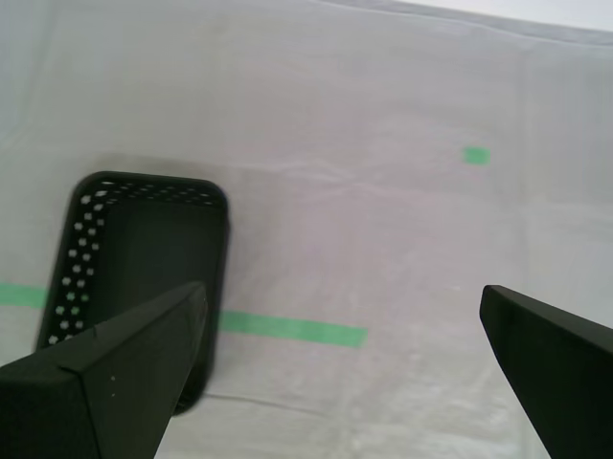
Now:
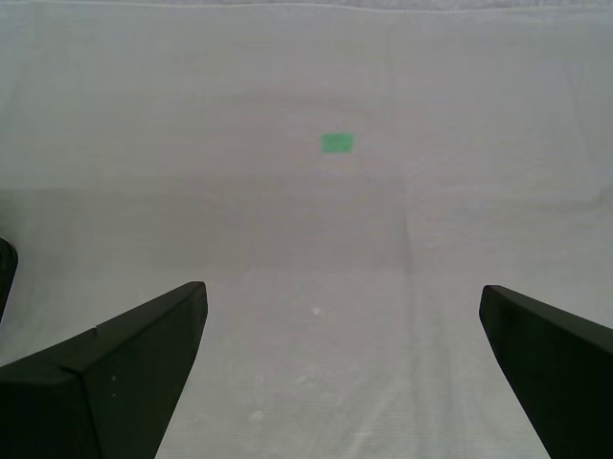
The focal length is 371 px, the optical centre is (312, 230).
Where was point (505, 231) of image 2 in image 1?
[591, 243]
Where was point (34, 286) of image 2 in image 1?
[247, 247]
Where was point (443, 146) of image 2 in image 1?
[555, 169]
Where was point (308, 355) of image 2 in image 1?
[448, 317]
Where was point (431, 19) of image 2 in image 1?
[558, 48]
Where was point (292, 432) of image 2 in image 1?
[436, 367]
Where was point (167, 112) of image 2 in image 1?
[338, 110]
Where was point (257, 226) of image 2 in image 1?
[412, 218]
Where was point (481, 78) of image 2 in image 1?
[591, 112]
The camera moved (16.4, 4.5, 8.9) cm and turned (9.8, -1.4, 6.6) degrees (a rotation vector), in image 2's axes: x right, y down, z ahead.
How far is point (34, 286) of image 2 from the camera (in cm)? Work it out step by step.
Match in image 1: (247, 247)
Lens distortion: small
With the camera's turn undone = (247, 247) rotated by (-9.8, 1.4, -6.6) degrees = (261, 318)
Disparity in x = 261 - 34 = 227 px
Pixels from centre = 261 - 312 = -51 px
Depth = (focal length × move right - pixels from centre × move ahead) / disparity = (371 × 16.4 - (-51) × 8.9) / 227 = (6084.4 - (-453.9)) / 227 = 6538.3 / 227 = 28.8 cm
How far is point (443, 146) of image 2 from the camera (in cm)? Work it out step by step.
Match in image 1: (555, 169)
Lens distortion: small
With the camera's turn undone = (555, 169) rotated by (-9.8, 1.4, -6.6) degrees = (558, 205)
Disparity in x = 558 - 443 = 115 px
Pixels from centre = 558 - 312 = 246 px
Depth = (focal length × move right - pixels from centre × move ahead) / disparity = (371 × 16.4 - 246 × 8.9) / 115 = (6084.4 - 2189.4) / 115 = 3895 / 115 = 33.9 cm
